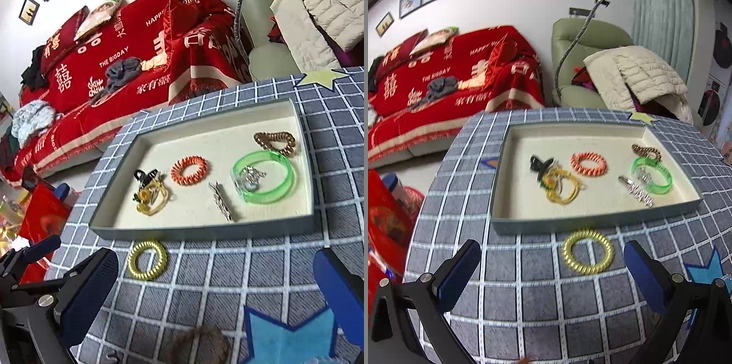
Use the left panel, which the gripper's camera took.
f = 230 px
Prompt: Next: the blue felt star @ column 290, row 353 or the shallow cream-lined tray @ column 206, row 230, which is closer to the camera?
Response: That would be the blue felt star.

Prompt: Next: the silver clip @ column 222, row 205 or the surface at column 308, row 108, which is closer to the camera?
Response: That would be the silver clip @ column 222, row 205.

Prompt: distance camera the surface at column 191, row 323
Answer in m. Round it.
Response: It's about 0.19 metres away.

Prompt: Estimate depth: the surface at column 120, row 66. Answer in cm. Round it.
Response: Somewhere near 136 centimetres.

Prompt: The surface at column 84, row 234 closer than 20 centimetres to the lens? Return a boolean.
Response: False

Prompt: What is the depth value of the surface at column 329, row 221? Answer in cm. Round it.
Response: Roughly 19 centimetres.

